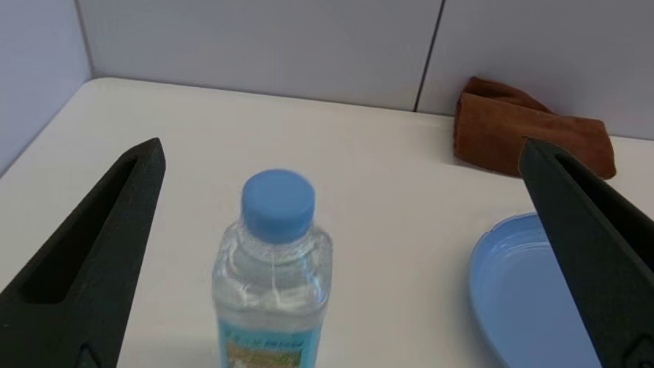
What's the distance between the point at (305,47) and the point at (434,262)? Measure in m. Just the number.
0.286

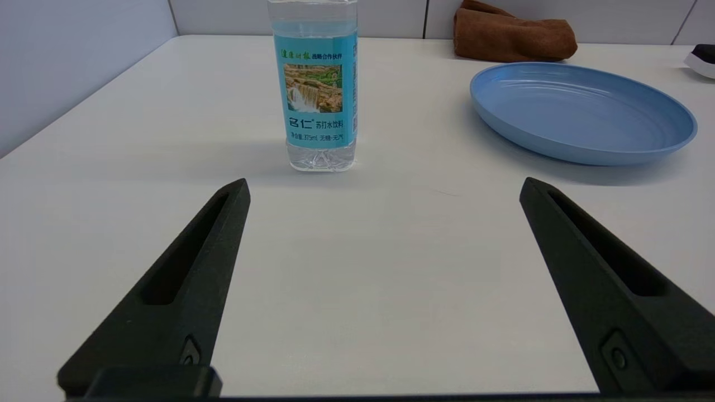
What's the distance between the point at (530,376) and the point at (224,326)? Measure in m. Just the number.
0.160

